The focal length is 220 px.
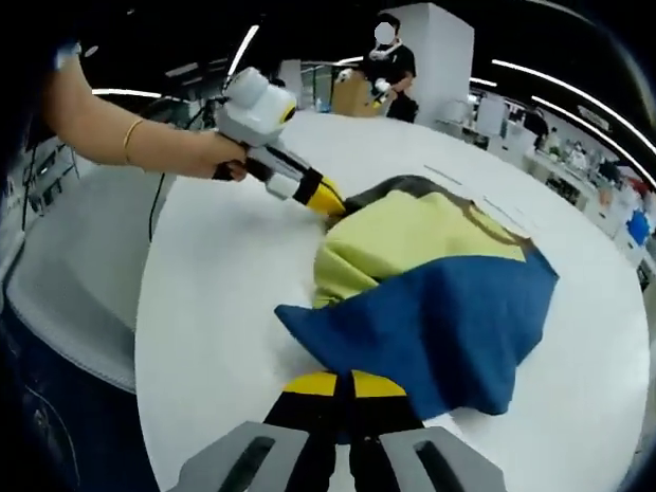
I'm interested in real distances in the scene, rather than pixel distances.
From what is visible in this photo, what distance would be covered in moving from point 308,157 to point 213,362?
0.46 meters

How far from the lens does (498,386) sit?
0.281ft

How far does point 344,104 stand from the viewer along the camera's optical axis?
3.751 feet

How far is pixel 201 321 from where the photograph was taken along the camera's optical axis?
16.2 centimetres

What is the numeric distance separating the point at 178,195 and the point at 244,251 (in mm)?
312

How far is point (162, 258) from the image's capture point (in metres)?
0.24

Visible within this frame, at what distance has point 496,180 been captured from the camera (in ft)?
1.49

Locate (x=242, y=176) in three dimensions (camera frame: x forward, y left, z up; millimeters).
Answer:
(253, 104, 87)

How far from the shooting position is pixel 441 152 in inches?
23.16

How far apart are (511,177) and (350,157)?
51.5cm

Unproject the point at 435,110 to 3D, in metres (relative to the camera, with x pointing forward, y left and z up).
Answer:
(2.231, -1.311, 1.752)

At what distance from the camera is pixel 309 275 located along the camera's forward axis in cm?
19.7

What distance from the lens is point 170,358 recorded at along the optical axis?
5.29 inches

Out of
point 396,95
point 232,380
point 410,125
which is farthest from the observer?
point 396,95

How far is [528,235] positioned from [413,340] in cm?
32.9

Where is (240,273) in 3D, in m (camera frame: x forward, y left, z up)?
(0.202, 0.084, -0.025)

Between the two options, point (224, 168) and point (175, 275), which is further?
point (224, 168)

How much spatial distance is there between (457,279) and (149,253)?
363 mm

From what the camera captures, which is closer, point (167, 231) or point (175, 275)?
point (175, 275)

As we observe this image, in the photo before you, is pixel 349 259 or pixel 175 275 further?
pixel 175 275

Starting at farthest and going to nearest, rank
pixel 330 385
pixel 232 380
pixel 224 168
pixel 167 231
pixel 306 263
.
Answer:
1. pixel 167 231
2. pixel 224 168
3. pixel 306 263
4. pixel 232 380
5. pixel 330 385

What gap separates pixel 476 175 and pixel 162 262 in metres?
0.66

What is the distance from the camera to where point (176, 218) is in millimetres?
317
